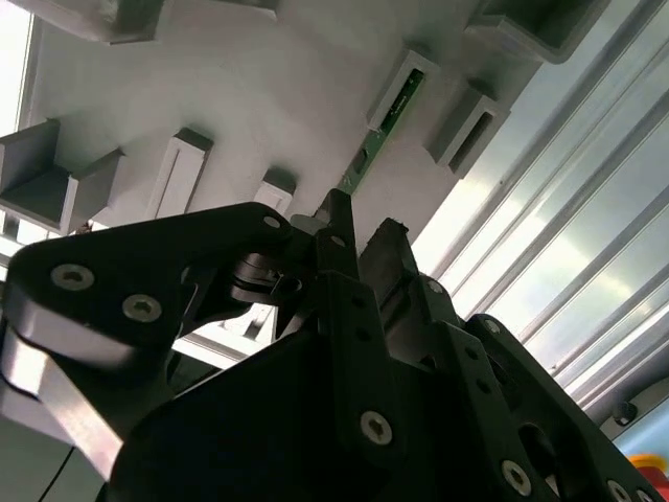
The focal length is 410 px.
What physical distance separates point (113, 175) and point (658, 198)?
29.2 cm

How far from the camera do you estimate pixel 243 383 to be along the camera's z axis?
0.069m

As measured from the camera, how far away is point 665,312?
10.20 inches

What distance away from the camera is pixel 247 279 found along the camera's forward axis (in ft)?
0.348

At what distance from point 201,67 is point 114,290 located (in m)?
0.154

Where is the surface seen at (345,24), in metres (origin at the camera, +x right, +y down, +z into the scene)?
(0.006, -0.098, 0.180)

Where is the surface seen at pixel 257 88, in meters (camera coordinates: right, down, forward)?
(-0.036, -0.076, 0.195)

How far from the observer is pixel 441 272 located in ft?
0.826

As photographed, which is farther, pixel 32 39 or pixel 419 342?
pixel 32 39

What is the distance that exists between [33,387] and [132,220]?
178 mm

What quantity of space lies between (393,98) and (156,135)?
119 mm

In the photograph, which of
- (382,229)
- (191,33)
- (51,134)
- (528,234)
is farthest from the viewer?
(528,234)

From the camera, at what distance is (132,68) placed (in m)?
0.192

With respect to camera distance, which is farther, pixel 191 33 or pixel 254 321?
pixel 254 321

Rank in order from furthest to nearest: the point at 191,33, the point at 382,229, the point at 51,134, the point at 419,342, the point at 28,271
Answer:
the point at 51,134
the point at 191,33
the point at 382,229
the point at 419,342
the point at 28,271

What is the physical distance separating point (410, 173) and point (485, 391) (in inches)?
5.79

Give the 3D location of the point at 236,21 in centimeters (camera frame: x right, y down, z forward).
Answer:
(-4.2, -10.0, 18.1)

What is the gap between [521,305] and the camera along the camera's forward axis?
0.858ft

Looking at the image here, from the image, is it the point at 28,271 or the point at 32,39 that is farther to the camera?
the point at 32,39

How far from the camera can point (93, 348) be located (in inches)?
2.49

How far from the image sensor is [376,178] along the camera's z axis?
21.4 cm

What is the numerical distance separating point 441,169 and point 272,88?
9.3 cm

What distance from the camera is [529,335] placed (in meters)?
0.273
